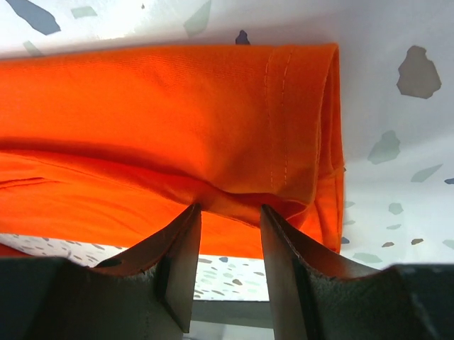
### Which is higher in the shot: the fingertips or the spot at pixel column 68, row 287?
the fingertips

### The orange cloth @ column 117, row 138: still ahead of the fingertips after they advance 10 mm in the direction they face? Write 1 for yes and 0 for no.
1

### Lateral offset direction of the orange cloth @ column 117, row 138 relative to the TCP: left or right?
left

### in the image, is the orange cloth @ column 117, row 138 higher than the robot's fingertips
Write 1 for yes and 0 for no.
1

